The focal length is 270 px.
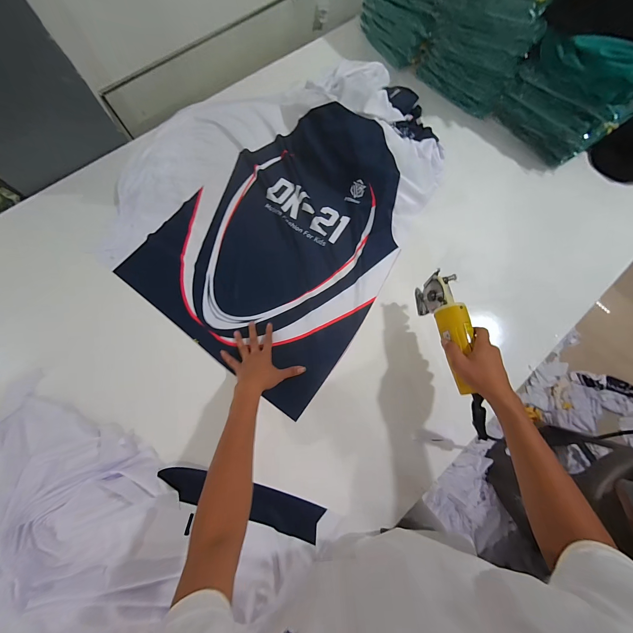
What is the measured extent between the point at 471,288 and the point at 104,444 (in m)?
0.933

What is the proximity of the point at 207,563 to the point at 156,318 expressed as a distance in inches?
22.46

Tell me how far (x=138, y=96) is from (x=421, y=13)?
38.06 inches

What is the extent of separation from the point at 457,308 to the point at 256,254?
1.620ft

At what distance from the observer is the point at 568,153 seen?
783mm

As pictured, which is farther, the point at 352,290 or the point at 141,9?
the point at 141,9

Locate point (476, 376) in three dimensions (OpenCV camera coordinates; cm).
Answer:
(26.7, 10.0, 45.9)

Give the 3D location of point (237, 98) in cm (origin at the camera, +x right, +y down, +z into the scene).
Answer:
(-25.6, -70.9, 89.4)

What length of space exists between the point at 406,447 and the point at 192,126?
1072mm

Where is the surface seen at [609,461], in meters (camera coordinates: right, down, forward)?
(1.133, 0.562, 1.062)

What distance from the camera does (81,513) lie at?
54.1 cm

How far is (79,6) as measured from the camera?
73.7cm

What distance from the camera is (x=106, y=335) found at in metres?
0.648

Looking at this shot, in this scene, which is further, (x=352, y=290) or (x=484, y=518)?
(x=484, y=518)

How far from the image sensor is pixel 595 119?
2.307 feet

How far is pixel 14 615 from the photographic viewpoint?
474 millimetres

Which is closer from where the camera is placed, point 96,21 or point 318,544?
point 318,544

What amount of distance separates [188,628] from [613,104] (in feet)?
4.114

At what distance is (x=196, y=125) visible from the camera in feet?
2.783

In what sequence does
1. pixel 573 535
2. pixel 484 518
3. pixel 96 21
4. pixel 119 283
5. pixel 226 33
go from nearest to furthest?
pixel 573 535, pixel 119 283, pixel 96 21, pixel 226 33, pixel 484 518

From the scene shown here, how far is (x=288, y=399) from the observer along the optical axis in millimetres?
606

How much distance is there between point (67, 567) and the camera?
1.692 ft

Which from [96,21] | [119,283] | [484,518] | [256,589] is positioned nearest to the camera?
[256,589]
